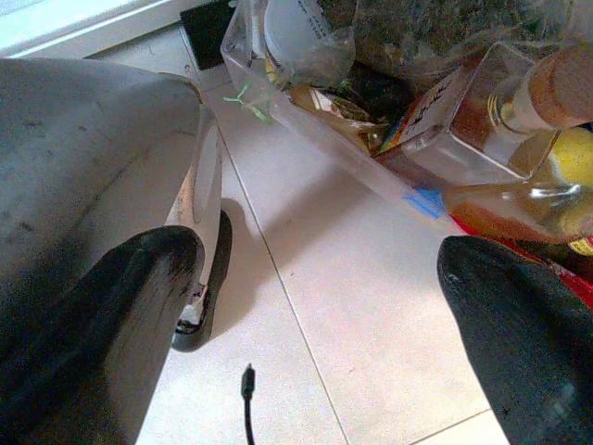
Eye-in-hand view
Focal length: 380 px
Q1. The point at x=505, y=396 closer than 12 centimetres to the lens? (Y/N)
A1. Y

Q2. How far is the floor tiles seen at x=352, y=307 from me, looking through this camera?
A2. 58.5 centimetres

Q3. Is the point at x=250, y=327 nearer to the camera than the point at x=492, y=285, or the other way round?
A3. the point at x=492, y=285

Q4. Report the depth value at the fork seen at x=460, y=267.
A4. can't see any fork

